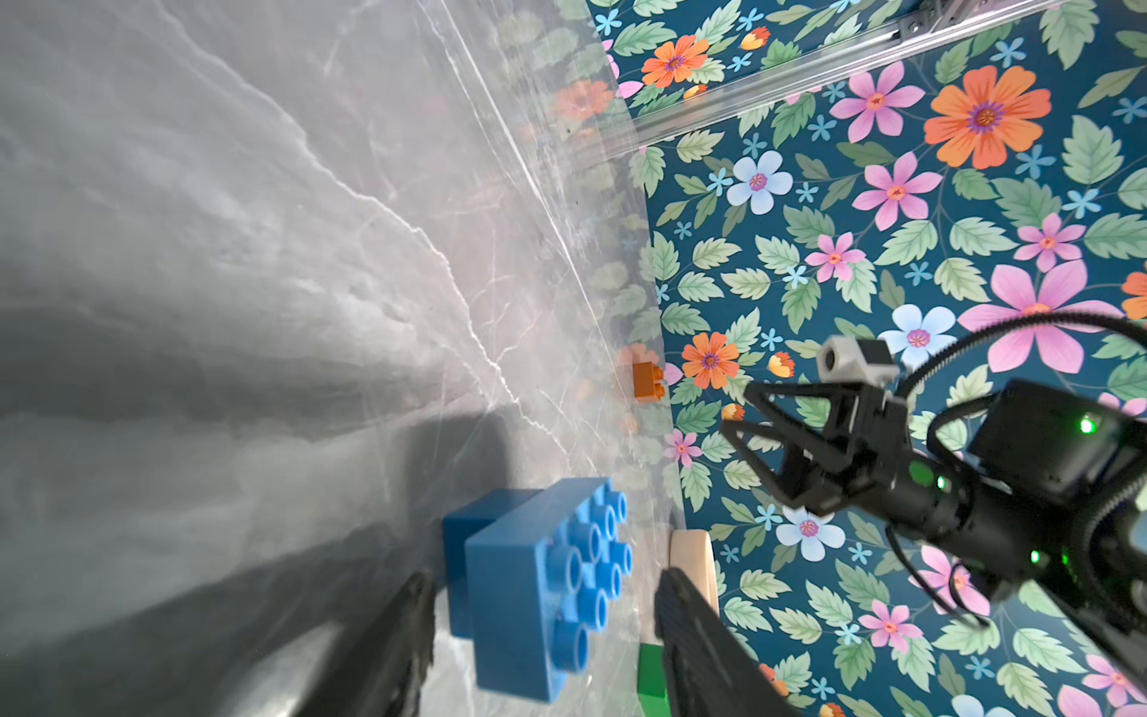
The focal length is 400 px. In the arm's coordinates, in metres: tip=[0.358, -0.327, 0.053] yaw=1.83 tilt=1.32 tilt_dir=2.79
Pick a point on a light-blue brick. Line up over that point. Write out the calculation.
Light-blue brick: at (533, 596)
Where the gripper would land: (554, 587)
Offset right in the image ~ -0.015 m
Offset up in the image ~ -0.001 m
Image right, in the arm's axes = (cos(yaw), sin(yaw)) = (cos(1.83), sin(1.83)) = (-0.256, 0.967)
Image up, in the arm's axes = (-sin(yaw), cos(yaw)) = (-0.967, -0.256)
Move = offset right * image right + offset up * image up = -0.015 * (-0.256, 0.967) + (-0.001) * (-0.967, -0.256) = (0.005, -0.014) m
Target = tip + move = (0.358, -0.327) + (0.005, -0.014) = (0.363, -0.341) m
Distance to move = sqrt(0.005**2 + (-0.014)**2) = 0.015 m
Lined up before moving (within 0.02 m)? 0.015 < 0.02, so yes
